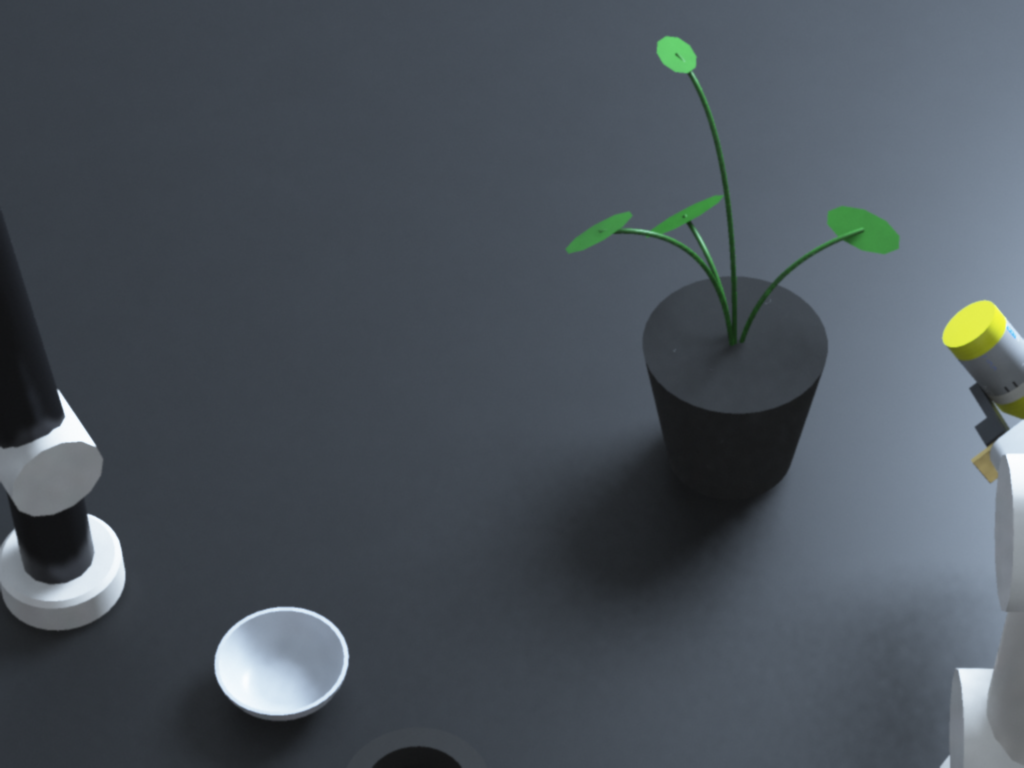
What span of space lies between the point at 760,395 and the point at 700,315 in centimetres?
9.3

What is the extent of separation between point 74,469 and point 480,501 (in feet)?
1.149

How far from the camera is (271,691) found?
234.9 cm

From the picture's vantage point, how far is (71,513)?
7.656 ft

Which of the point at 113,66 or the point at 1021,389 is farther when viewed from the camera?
the point at 113,66

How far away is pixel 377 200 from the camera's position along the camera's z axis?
2.695 meters

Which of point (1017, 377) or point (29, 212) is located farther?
point (29, 212)

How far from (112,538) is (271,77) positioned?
560 millimetres

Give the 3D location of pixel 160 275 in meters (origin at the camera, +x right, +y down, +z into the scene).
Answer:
(-0.295, -0.091, 2.642)

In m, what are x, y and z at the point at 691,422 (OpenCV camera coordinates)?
(0.136, 0.029, 2.388)

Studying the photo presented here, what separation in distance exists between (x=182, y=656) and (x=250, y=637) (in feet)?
0.184

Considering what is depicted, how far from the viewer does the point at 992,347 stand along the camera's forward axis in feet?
7.536

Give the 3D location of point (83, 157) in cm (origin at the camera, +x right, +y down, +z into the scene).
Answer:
(-37.3, -19.7, 273.8)

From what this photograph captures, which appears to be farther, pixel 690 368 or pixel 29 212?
pixel 29 212

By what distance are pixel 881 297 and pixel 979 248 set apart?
0.335ft

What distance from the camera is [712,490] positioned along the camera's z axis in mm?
2460

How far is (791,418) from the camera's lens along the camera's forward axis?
2392 mm

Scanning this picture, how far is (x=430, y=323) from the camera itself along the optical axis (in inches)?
102.32

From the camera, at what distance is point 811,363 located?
2390 millimetres

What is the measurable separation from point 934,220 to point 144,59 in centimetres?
72.0

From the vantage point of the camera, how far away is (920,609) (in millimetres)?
2392
